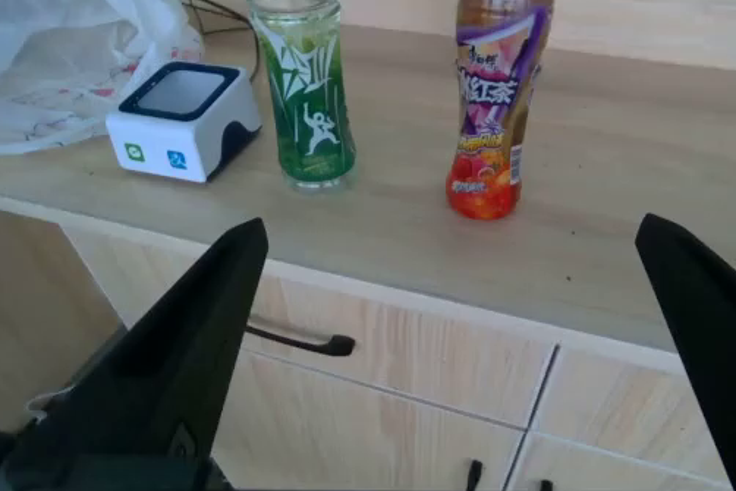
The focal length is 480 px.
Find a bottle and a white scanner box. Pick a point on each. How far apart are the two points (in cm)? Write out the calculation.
Bottle: pixel (505, 15), depth: about 28.6 cm
White scanner box: pixel (185, 122), depth: about 41.3 cm
Offset in the image plane: about 25.5 cm
Depth offset = 41.3 - 28.6 = 12.7 cm
Distance = sqrt(offset in the image plane^2 + depth offset^2) = sqrt(25.5^2 + 12.7^2) = 28.5 cm
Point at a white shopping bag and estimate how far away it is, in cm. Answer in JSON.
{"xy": [59, 47], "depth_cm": 64.1}
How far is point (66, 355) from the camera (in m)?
1.322
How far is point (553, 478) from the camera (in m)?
0.492
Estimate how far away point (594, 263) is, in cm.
37.2
